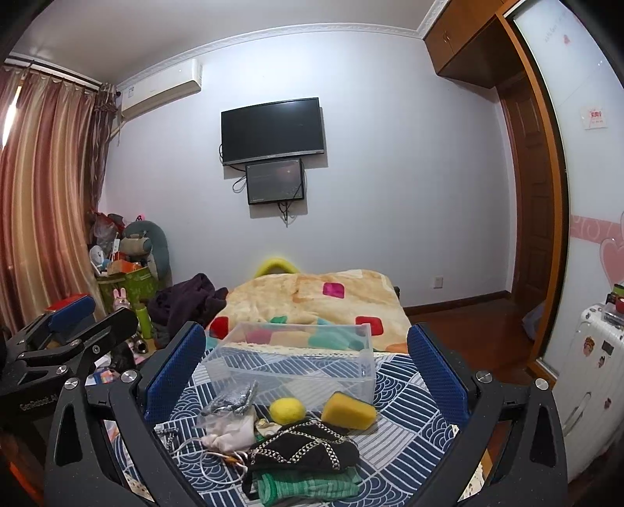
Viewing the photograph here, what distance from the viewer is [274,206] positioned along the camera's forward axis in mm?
1676

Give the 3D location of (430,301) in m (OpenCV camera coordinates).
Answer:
(1.042, 0.352, 1.780)

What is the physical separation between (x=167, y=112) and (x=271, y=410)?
2.24 meters

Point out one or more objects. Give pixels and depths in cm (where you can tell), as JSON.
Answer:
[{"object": "yellow ball", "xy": [286, 410], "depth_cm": 26.8}, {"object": "clear plastic bin", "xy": [297, 362]}, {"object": "plastic bag", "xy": [229, 401], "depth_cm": 25.4}, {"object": "green knit cloth", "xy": [307, 488]}, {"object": "pale cloth pouch", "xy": [229, 434], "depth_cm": 21.7}, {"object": "white suitcase", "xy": [592, 370]}]

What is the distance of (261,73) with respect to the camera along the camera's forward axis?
1.46 meters

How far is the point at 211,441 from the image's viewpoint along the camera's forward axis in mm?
210

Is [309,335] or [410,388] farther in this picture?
[309,335]

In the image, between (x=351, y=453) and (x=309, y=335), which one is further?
(x=309, y=335)

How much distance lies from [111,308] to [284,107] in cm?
198.4

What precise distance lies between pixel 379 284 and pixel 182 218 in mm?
1537

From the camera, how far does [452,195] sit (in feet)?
5.23

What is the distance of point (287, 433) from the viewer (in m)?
0.22

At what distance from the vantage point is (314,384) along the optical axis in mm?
286

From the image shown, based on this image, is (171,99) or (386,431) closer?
(386,431)

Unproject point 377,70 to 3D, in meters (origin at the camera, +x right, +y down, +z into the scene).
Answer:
(0.580, -1.499, 1.416)

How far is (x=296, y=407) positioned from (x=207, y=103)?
2.06 m

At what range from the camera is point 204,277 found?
3.479ft

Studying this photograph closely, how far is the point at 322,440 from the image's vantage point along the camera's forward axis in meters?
0.20
